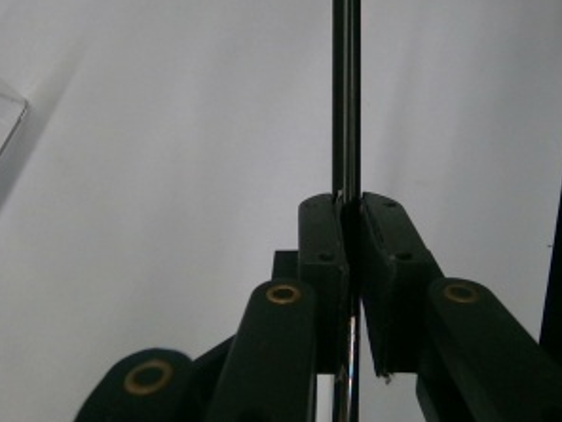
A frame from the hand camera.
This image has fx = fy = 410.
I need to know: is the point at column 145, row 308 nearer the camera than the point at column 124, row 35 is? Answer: yes
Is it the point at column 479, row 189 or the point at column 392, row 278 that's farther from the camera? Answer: the point at column 479, row 189
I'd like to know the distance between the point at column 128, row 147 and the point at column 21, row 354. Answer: 11.5 centimetres
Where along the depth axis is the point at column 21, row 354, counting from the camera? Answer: 20.6 centimetres
